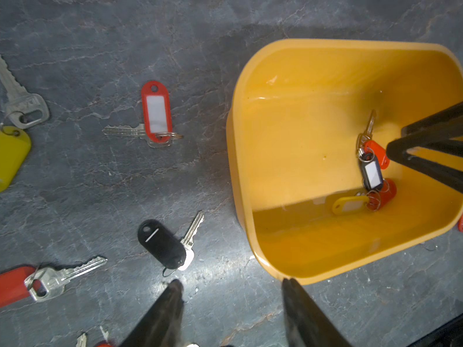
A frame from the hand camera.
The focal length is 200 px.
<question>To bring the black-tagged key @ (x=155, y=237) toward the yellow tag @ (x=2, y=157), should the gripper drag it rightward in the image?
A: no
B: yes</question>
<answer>A</answer>
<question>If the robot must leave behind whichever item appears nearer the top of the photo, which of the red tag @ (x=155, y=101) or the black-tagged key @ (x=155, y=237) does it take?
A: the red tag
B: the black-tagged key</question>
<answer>B</answer>
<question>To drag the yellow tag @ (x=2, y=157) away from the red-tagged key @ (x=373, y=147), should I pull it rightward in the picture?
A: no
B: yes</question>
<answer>A</answer>
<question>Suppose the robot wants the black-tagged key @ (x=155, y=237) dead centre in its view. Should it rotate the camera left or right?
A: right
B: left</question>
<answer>B</answer>
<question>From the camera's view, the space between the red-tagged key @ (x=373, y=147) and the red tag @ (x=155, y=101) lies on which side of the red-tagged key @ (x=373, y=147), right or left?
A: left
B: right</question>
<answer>A</answer>
